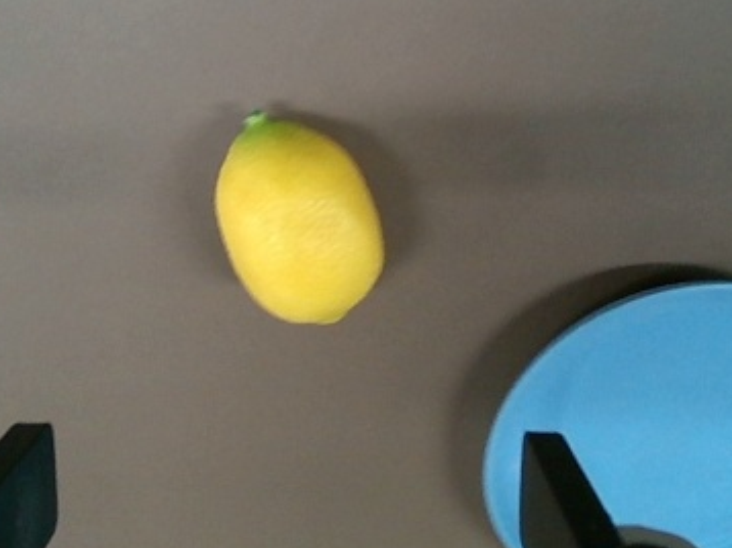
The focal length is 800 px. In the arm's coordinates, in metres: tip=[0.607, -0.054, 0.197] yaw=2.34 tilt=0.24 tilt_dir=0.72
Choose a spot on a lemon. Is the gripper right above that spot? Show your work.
Lemon: pixel (299, 221)
Going straight down, the gripper lands at: (316, 204)
Offset right in the image: about -0.006 m
Offset up in the image: about -0.006 m
Image right, in the arm's axes = (cos(yaw), sin(yaw)) = (cos(2.34), sin(2.34)) = (-0.696, 0.718)
Image up, in the arm's axes = (-sin(yaw), cos(yaw)) = (-0.718, -0.696)
Move = offset right * image right + offset up * image up = -0.006 * (-0.696, 0.718) + (-0.006) * (-0.718, -0.696) = (0.008, 0.000) m
Target = tip + move = (0.607, -0.054) + (0.008, 0.000) = (0.615, -0.054) m
Distance to move = sqrt(0.008^2 + 0.000^2) = 0.008 m
Lined up (within 0.02 m)? 0.008 < 0.02, so yes
